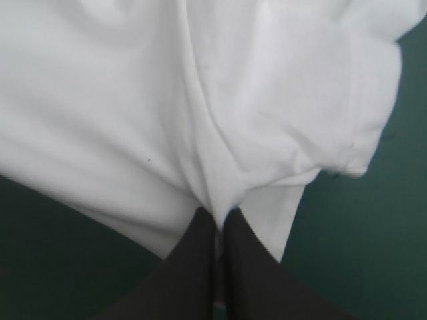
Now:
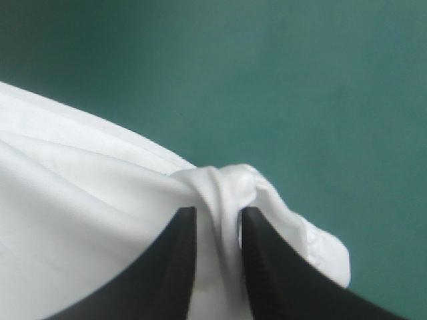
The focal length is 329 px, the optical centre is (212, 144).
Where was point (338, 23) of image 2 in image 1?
out of view
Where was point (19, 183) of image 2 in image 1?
out of view
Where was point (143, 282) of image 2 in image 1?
on the gripper
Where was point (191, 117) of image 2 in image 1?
out of view
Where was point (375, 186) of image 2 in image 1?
out of view
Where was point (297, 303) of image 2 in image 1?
on the gripper
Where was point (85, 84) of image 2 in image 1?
out of view
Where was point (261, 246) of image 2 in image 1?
on the gripper
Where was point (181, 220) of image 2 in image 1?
on the gripper
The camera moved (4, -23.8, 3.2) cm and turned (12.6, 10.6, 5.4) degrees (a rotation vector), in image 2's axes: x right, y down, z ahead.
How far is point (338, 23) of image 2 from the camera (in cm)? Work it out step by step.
In image 1: out of view, so can't triangulate
Estimated depth ≈ 20.4 cm
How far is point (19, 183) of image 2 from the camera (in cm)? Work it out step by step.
In image 1: out of view, so can't triangulate
Estimated depth ≈ 15.8 cm
